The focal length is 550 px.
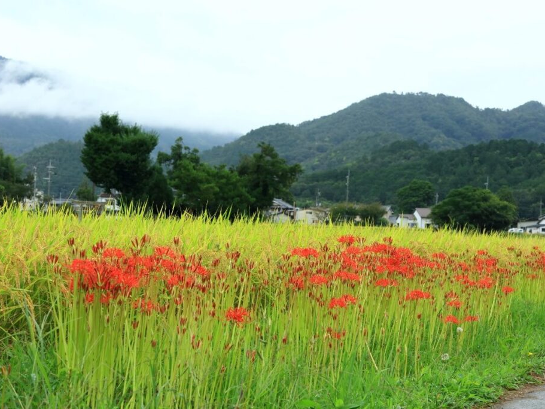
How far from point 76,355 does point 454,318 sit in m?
3.44

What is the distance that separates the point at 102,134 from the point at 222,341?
40.7 metres

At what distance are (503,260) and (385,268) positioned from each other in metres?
5.12

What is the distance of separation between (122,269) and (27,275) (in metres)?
1.41

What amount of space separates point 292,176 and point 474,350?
41.6 meters

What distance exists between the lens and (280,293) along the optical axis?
6.16 metres

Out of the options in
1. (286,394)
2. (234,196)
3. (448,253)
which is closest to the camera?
(286,394)

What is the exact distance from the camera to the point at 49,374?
11.6 feet

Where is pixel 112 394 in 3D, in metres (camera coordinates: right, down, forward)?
(-0.92, 1.09, 3.15)

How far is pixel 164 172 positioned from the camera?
52161mm

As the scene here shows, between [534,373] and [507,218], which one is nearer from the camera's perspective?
[534,373]

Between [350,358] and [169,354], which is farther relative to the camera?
[350,358]

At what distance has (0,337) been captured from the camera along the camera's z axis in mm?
4158

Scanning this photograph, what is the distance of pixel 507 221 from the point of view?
199 ft

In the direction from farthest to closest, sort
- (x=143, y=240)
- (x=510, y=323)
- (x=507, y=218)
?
(x=507, y=218)
(x=510, y=323)
(x=143, y=240)

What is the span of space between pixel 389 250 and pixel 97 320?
11.3ft

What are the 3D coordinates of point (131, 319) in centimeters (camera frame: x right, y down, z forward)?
(-88, 72, 346)

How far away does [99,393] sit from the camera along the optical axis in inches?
119

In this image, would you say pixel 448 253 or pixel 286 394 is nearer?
pixel 286 394

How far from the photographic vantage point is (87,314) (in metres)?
3.18

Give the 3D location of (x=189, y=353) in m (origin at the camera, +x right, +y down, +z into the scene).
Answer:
(-0.50, 0.89, 3.29)

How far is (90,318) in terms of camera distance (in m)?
3.06

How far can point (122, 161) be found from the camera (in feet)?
133
